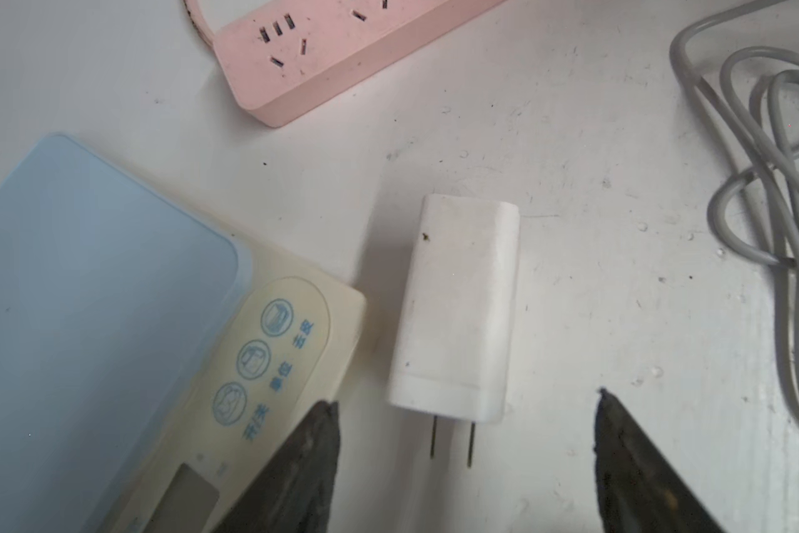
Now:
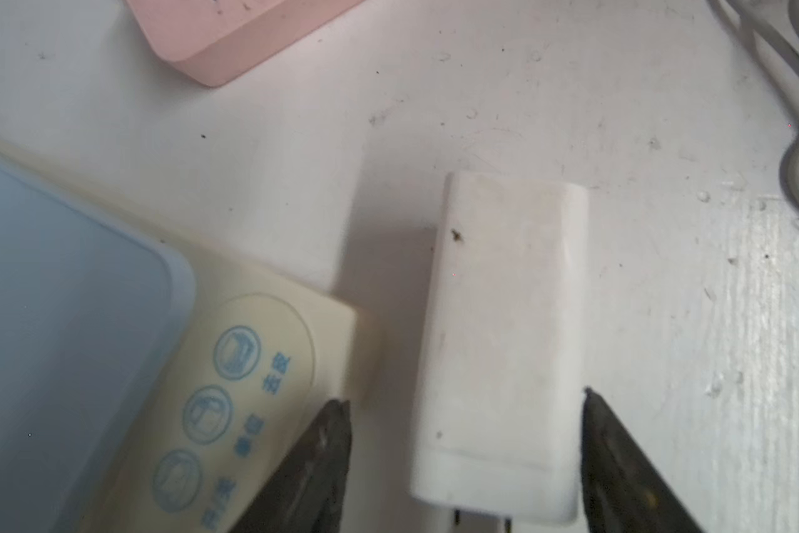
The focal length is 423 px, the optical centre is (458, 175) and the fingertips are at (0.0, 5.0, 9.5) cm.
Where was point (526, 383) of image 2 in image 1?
[465, 331]
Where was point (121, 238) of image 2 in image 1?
[206, 231]
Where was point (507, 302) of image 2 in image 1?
[454, 280]
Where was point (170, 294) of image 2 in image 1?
[236, 270]
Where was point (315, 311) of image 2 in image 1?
[334, 293]
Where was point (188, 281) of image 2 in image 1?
[248, 262]
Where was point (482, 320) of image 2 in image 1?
[437, 291]
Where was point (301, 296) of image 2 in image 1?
[325, 282]
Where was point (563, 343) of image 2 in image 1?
[492, 307]
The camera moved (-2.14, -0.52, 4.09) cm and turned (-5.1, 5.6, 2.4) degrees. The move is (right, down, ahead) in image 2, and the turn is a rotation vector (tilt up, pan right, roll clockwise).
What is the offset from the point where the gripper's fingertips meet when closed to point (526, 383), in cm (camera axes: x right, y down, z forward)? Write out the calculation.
In image 1: (465, 331)
Lens distortion: small
With the camera's turn undone = (465, 331) rotated by (5.1, -5.6, -2.4) degrees = (430, 290)
Disparity in x = 430 - 526 = -96 px
Pixels from centre = 430 - 458 = -28 px
Depth = (focal length * move right - pixels from centre * move ahead) / disparity = (423 * (-2.14) - (-28) * 4.09) / (-96) = (-905.22 - (-114.52)) / (-96) = -790.7 / (-96) = 8.2 cm
Right of the camera ≈ 1.3 cm
Down from the camera ≈ 3.8 cm
From the fingertips = (right, down, depth) - fingertips = (1.3, 3.8, 8.2) - (0.0, 5.0, 9.5) = (1.3, -1.2, -1.3) cm
Between the fingers? maybe
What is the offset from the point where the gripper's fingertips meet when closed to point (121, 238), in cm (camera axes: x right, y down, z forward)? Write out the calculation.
In image 1: (206, 231)
Lens distortion: small
With the camera's turn undone = (206, 231) rotated by (5.1, -5.6, -2.4) degrees = (151, 207)
Disparity in y = 207 - 238 = -31 px
Pixels from centre = 207 - 175 = 32 px
Depth = (focal length * move down - pixels from centre * move ahead) / disparity = (423 * (-0.52) - 32 * 4.09) / (-31) = (-219.96 - 130.88) / (-31) = -350.84 / (-31) = 11.3 cm
Right of the camera = (x - centre x) * depth / focal length = (121 - 458) * 11.3 / 423 = -9.0 cm
Down from the camera = (y - centre y) * depth / focal length = (238 - 175) * 11.3 / 423 = 1.7 cm
From the fingertips = (right, down, depth) - fingertips = (-9.0, 1.7, 11.3) - (0.0, 5.0, 9.5) = (-9.0, -3.3, 1.8) cm
Between the fingers? no
